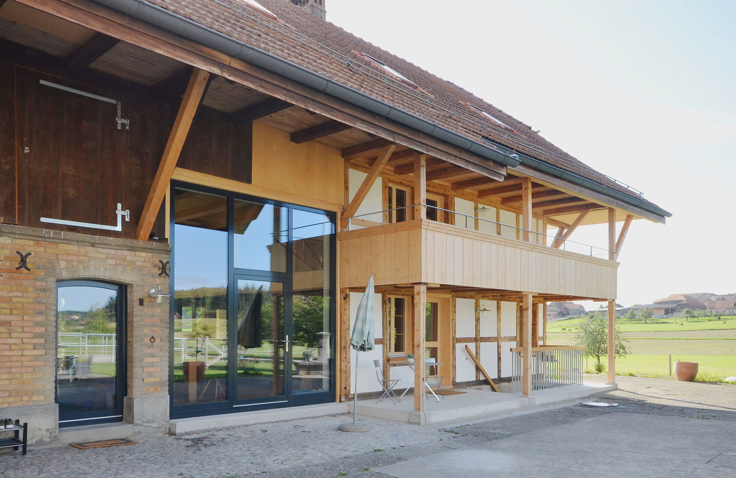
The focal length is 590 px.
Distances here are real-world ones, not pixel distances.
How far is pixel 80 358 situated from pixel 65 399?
1.64 feet

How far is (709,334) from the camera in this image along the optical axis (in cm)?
5181

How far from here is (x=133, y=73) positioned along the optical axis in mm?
7605

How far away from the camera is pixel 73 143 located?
23.9 ft

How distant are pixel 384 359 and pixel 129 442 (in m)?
5.33

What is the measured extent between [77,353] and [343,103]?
461 centimetres

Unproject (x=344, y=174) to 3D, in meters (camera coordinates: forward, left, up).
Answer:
(10.84, 0.43, 1.19)

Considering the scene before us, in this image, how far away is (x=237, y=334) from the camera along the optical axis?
29.4ft

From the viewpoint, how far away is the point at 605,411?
10758 mm

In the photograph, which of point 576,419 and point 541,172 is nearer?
point 576,419

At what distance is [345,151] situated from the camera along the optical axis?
10609 mm

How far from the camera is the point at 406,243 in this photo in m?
9.37

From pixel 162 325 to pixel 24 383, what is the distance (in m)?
1.80

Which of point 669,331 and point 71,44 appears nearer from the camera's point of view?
point 71,44

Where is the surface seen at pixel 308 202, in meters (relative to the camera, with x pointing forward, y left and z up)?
(10.20, 1.04, 0.64)

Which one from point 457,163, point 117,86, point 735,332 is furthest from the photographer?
point 735,332

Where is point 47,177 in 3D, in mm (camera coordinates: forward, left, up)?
(7023, 3821, 731)

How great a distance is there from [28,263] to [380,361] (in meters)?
6.47

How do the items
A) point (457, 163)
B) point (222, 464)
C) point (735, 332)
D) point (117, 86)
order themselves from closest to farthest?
point (222, 464)
point (117, 86)
point (457, 163)
point (735, 332)

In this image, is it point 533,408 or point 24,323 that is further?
point 533,408

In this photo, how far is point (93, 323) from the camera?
24.6 ft

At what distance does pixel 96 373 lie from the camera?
7445 millimetres

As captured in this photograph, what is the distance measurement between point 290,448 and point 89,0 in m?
5.22
